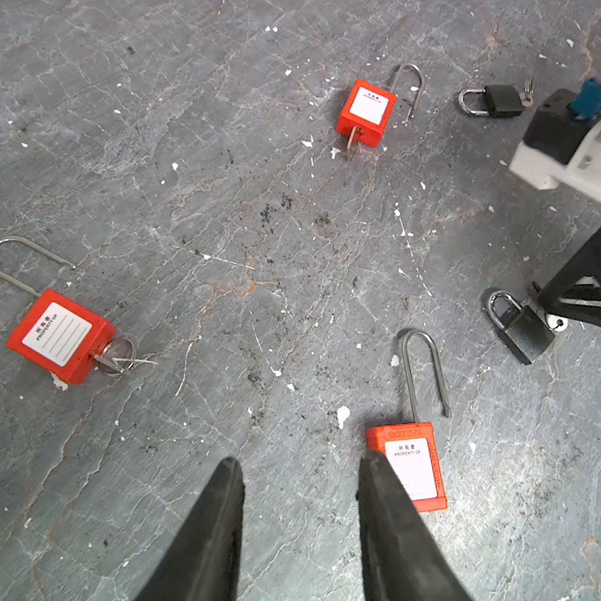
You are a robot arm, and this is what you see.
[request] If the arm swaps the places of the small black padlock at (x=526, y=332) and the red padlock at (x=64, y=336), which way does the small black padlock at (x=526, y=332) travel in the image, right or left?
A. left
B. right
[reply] A
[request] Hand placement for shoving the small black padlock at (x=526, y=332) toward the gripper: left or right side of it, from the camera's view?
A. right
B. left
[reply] A
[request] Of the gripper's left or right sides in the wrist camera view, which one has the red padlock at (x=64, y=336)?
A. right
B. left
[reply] B
